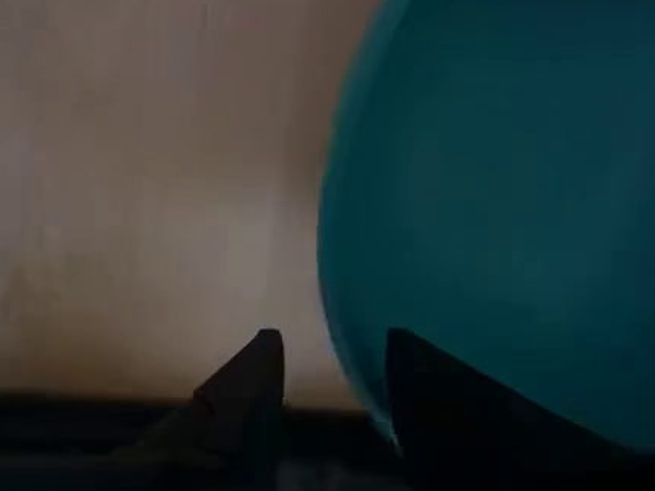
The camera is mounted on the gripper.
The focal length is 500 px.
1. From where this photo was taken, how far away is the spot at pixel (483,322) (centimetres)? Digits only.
14.6
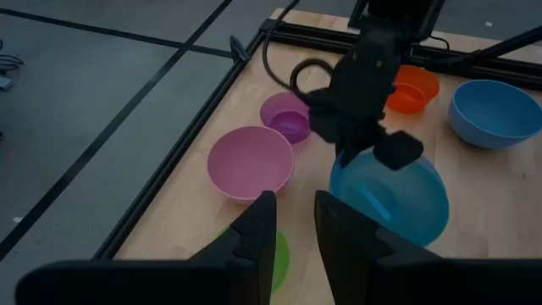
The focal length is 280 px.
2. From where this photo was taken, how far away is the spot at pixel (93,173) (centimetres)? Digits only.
143.0
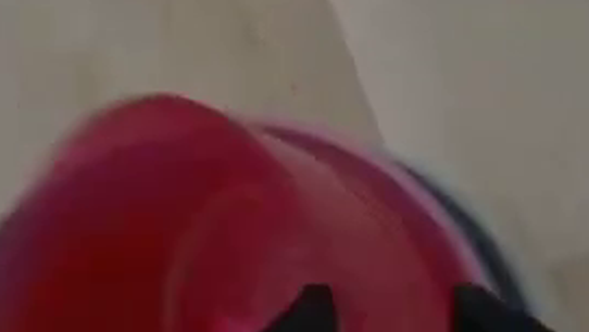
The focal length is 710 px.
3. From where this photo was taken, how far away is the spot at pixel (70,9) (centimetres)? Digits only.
43.3
